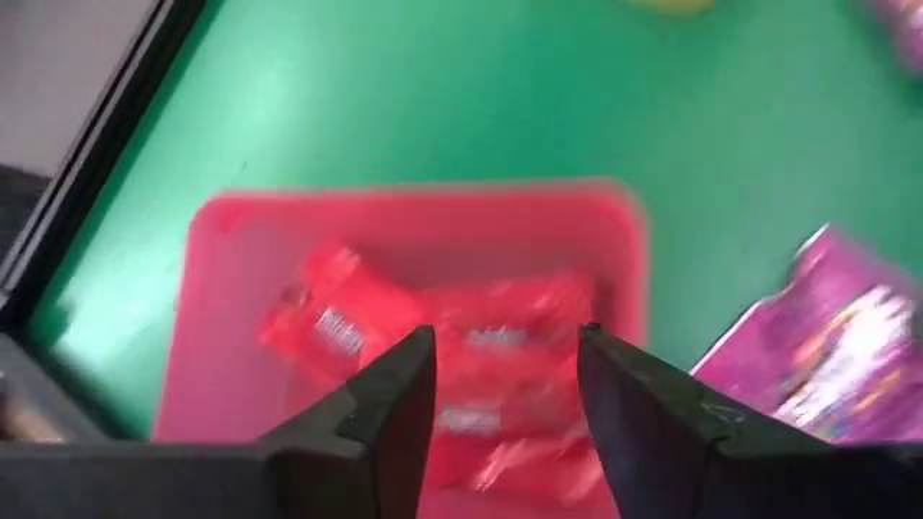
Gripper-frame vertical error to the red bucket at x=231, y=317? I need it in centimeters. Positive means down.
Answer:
4.0
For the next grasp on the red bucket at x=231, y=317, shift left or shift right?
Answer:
left
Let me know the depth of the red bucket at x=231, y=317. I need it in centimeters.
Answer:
21.3
